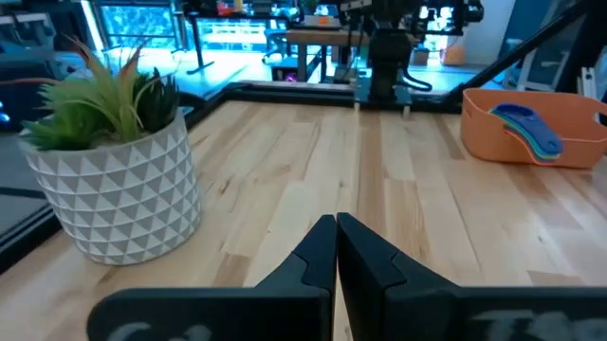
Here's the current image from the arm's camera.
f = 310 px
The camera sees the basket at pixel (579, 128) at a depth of 53.0 cm.
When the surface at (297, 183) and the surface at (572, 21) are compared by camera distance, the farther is the surface at (572, 21).
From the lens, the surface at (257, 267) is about 30.2 cm away.
